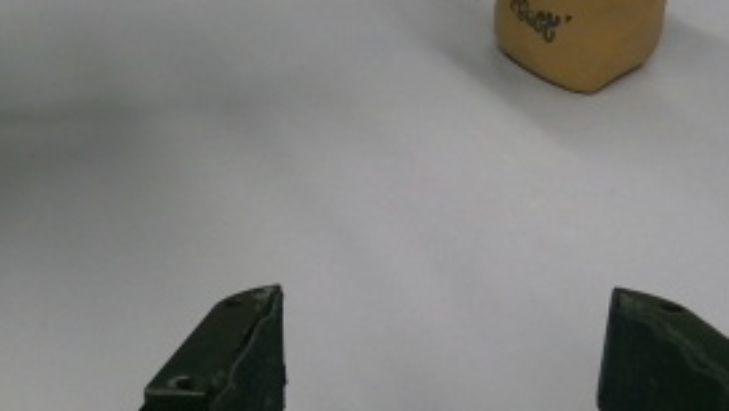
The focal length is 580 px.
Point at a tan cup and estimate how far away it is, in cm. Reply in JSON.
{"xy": [578, 12], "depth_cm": 26.4}
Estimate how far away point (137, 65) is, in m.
0.348
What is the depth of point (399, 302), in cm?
22.6
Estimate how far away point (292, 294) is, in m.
0.233
